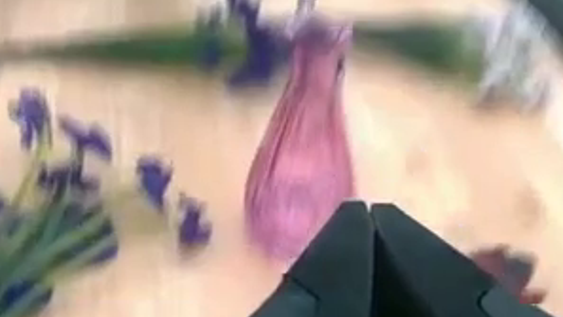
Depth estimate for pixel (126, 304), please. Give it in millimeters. I'd say 346 mm.
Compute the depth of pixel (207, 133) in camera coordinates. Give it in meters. It's 0.446 m away.
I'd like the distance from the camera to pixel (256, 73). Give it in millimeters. Its depth is about 496 mm.
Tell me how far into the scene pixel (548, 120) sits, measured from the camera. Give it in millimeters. Pixel (548, 120) sits about 478 mm away.
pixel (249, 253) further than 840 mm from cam no
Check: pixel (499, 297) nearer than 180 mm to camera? yes
